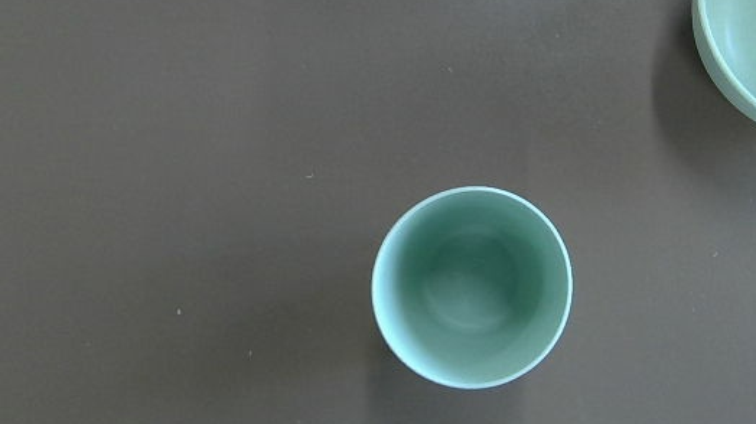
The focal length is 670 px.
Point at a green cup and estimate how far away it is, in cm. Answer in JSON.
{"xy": [472, 283], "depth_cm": 33.4}
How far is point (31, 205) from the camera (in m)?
0.34
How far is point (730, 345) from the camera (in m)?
0.33
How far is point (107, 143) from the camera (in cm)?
34.9
